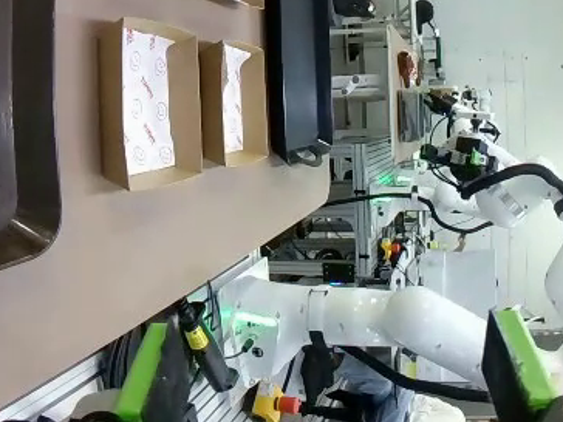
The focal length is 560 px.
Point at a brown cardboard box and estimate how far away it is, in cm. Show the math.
Position in the image: (183, 107)
Edge pixels: (147, 20), (153, 188)
Size in pixels = √((153 - 147)² + (188 - 20)²) = 168 px
True size ≈ 15.9 cm
Depth = focal length × true size / size in pixels = 560 × 15.9 / 168 = 53.0 cm
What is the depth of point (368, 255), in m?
2.545
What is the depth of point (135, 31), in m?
0.495
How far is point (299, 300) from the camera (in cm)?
101.5
